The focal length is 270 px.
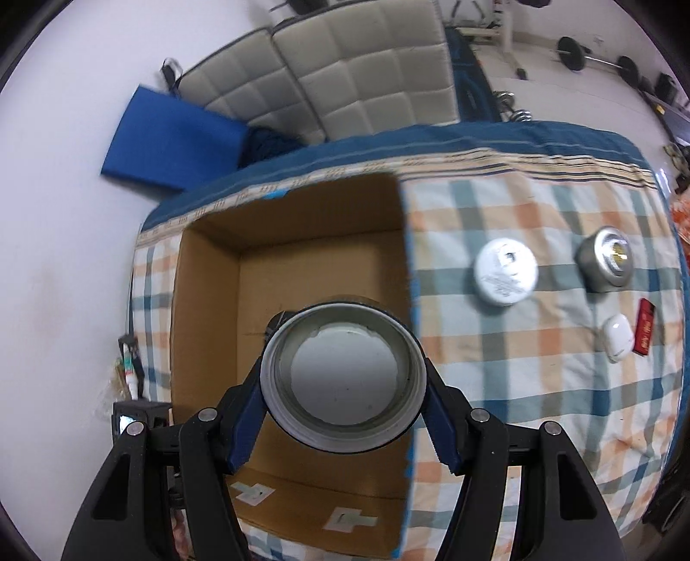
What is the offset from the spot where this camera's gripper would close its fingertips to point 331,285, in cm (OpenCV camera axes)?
(-1.5, -4.5, 18.0)

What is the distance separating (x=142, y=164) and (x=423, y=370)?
0.774 m

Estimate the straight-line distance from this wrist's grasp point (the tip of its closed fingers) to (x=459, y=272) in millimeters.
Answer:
194

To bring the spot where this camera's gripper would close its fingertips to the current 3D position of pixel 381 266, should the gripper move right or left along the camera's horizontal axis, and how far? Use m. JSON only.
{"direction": "right", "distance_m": 0.041}

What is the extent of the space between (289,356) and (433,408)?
0.192 feet

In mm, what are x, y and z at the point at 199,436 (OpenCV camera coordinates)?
(-42, 42, 61)

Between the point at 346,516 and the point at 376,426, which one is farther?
the point at 346,516

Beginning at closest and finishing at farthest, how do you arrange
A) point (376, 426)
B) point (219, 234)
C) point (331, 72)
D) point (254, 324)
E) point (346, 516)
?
1. point (376, 426)
2. point (346, 516)
3. point (219, 234)
4. point (254, 324)
5. point (331, 72)

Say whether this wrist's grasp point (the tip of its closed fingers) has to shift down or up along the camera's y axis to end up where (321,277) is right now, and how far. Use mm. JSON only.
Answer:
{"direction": "up", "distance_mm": 54}

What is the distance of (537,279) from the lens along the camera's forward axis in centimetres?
23.5

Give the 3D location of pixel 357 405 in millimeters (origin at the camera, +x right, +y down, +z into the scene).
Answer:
(5, 44, 98)

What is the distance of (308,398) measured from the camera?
100 mm

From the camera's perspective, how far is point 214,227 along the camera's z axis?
0.936 feet

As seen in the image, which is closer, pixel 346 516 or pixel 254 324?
pixel 346 516

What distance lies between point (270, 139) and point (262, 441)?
2.698ft

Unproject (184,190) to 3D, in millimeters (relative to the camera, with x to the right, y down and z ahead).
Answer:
(-445, -285, 609)

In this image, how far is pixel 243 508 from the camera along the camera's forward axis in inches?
8.26

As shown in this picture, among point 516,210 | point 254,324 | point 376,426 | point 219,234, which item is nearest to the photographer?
point 376,426

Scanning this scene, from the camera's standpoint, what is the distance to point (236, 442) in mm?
67

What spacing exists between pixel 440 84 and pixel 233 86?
1.958ft

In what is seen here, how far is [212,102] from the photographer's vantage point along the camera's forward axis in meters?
0.622

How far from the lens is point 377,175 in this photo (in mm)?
203

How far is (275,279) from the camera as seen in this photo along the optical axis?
0.336 metres

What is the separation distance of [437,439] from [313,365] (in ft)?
0.178

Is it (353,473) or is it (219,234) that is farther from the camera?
(219,234)

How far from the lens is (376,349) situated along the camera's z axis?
3.90 inches

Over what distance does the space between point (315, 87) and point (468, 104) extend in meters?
0.824
